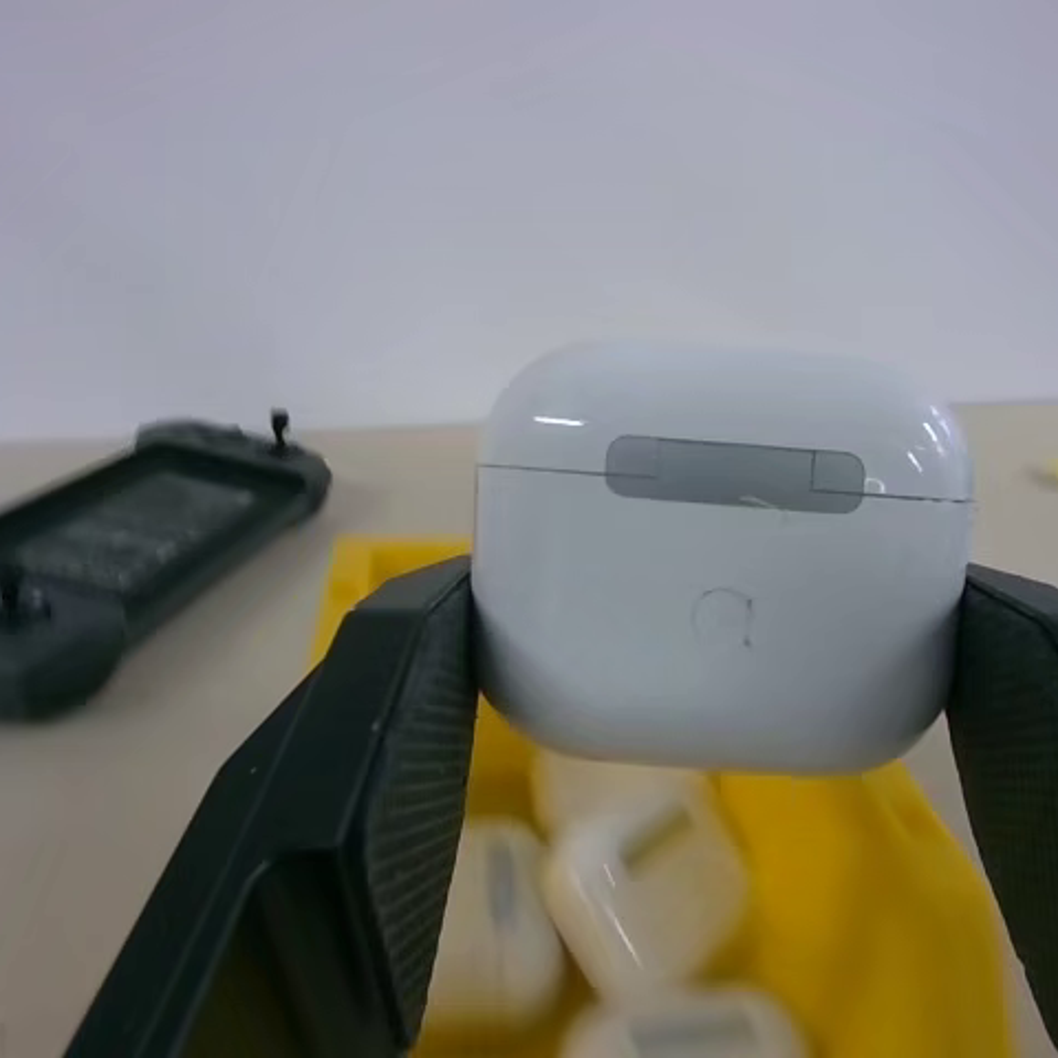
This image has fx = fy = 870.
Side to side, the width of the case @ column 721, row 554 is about 5.0 centimeters.
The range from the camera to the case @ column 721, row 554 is 8.6 centimeters.
